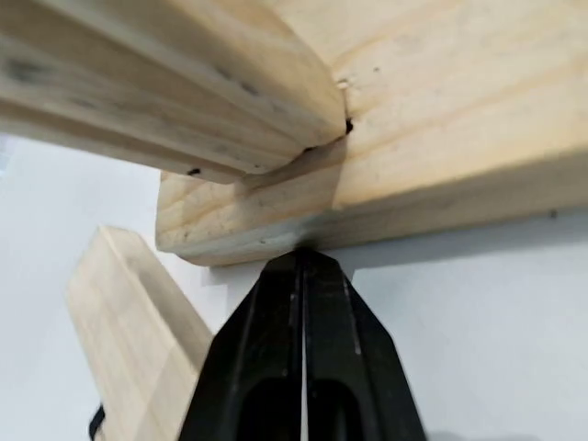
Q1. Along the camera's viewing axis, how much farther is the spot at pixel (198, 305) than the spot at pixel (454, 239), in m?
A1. 0.053

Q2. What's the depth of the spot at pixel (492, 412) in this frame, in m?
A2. 0.065

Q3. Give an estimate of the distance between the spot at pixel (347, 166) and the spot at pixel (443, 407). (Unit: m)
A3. 0.065

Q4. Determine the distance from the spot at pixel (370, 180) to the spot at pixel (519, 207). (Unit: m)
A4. 0.034

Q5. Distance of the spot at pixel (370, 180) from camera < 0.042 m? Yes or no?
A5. no

